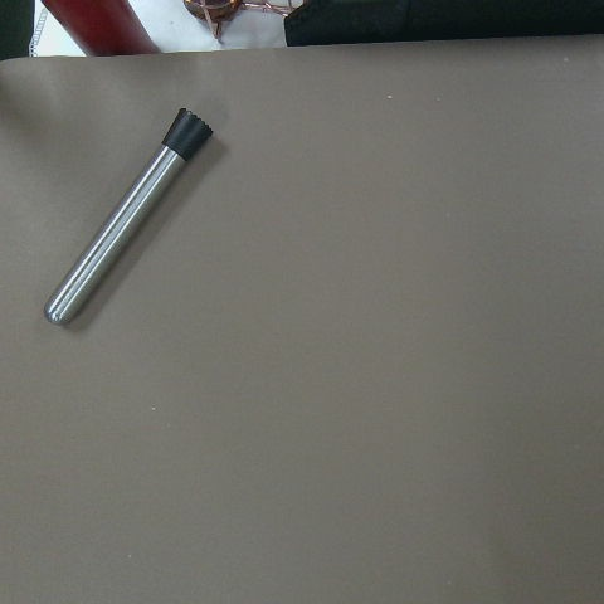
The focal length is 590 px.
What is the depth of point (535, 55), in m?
0.516
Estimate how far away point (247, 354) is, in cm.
48.8
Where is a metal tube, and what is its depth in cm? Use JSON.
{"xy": [122, 233], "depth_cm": 48.8}
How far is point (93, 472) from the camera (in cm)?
47.9
